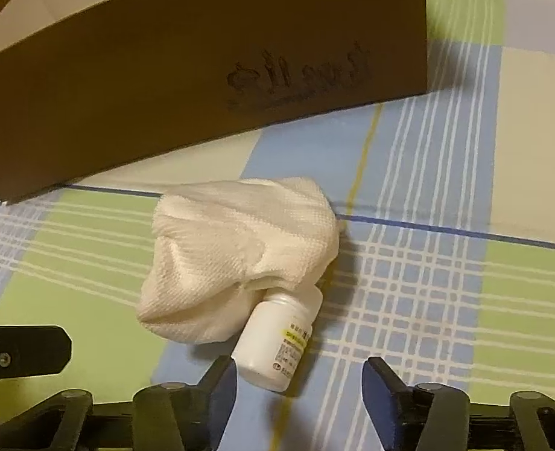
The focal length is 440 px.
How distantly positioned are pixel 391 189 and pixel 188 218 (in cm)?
11.5

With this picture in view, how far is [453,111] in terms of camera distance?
26.8 cm

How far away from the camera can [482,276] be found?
0.202 metres

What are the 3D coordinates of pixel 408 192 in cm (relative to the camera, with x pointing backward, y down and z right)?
(-24.1, -1.9, 7.2)

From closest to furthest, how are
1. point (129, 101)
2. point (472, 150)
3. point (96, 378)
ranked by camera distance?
point (96, 378) < point (472, 150) < point (129, 101)

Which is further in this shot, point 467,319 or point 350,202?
point 350,202

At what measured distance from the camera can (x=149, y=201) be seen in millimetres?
287

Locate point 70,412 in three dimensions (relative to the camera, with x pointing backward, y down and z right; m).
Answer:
(-0.079, 0.037, -0.042)

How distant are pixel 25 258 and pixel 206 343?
0.180 m

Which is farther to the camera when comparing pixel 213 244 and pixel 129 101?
pixel 129 101

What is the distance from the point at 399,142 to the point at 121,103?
175mm

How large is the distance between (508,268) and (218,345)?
0.149 metres

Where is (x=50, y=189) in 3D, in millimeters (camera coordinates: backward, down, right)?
(-328, -31, -181)

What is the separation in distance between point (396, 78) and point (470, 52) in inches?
3.24

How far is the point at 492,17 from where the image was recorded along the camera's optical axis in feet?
1.056

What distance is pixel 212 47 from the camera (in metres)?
0.244

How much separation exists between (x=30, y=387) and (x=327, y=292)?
0.182m

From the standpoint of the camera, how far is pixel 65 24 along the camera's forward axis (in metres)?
0.217

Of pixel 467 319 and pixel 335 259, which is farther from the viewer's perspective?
pixel 335 259

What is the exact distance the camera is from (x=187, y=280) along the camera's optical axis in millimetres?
184

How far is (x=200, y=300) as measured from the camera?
18.4 cm

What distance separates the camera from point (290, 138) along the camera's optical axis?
0.287 metres

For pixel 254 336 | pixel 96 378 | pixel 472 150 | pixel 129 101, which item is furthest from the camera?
pixel 129 101
